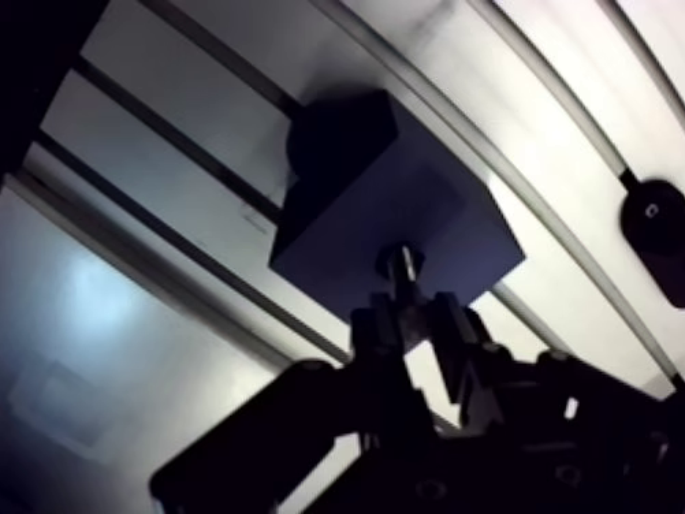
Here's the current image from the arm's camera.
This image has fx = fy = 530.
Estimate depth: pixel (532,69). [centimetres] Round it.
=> roughly 24 cm
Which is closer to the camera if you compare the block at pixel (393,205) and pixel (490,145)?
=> the block at pixel (393,205)
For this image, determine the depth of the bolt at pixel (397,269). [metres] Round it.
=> roughly 0.19 m
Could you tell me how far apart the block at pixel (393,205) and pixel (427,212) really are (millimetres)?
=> roughly 13 mm
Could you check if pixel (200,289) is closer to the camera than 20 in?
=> yep
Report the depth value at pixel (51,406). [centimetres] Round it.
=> roughly 35 cm
